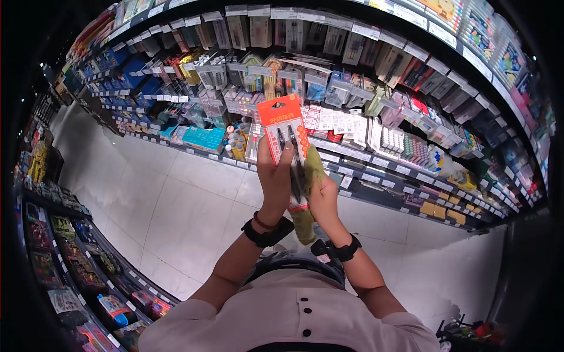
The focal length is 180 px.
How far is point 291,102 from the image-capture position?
10.90 inches

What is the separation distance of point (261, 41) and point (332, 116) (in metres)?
0.501

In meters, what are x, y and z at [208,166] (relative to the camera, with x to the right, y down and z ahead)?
(-0.734, -0.089, 1.570)

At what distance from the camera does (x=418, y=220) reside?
1288 millimetres

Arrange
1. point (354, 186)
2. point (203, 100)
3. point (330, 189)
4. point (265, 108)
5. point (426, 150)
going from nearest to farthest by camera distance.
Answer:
point (265, 108) < point (330, 189) < point (426, 150) < point (203, 100) < point (354, 186)

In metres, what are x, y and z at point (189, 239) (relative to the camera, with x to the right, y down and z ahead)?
(-0.857, 0.554, 1.337)

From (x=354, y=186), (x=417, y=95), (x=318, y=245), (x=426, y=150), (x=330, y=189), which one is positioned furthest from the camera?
(x=354, y=186)

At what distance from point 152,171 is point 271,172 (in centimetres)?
186.4

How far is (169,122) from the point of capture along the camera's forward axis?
52.37 inches

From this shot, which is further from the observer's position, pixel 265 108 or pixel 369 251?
pixel 369 251

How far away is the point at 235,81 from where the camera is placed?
2.883 ft

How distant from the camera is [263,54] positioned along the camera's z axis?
0.692 metres

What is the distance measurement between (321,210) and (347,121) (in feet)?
2.145

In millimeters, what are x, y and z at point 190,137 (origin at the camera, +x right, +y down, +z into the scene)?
(-821, -328, 1343)

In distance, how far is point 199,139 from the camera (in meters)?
1.334

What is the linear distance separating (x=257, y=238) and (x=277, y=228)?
49mm

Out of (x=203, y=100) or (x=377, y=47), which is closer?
(x=377, y=47)

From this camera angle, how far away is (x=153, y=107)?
1128mm

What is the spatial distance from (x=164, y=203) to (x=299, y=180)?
1643mm

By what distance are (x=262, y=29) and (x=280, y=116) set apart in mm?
566

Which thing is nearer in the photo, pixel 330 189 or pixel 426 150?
pixel 330 189

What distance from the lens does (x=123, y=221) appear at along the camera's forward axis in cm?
124.2

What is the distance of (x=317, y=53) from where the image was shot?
0.715m
